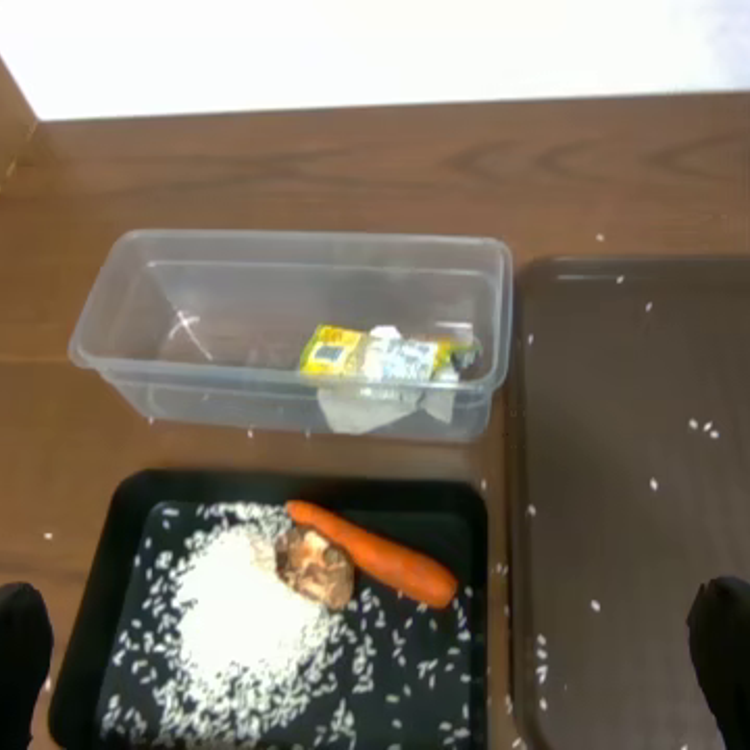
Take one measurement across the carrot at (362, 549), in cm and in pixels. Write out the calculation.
True size ≈ 13.1 cm
Opposite edges: (288, 512), (452, 594)
Size in the image = √((452 - 288)² + (594 - 512)²) = 183 px
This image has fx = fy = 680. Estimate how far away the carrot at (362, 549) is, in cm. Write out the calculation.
Depth = focal length · true size / size in the image = 680 · 13.1 / 183 = 48.7 cm
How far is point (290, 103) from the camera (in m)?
0.778
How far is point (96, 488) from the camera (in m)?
0.543
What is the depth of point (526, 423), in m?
0.524
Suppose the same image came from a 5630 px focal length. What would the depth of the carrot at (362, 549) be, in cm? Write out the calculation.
Depth = focal length · true size / size in the image = 5630 · 13.1 / 183 = 403.0 cm
